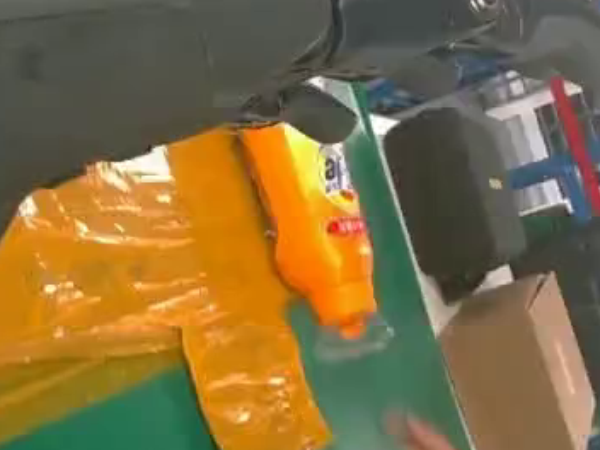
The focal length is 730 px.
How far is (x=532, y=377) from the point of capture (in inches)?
31.64

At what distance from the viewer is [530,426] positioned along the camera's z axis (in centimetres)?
80.4

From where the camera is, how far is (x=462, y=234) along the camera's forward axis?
870 millimetres

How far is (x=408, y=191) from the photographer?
89.7 cm

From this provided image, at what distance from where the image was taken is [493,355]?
0.820 m
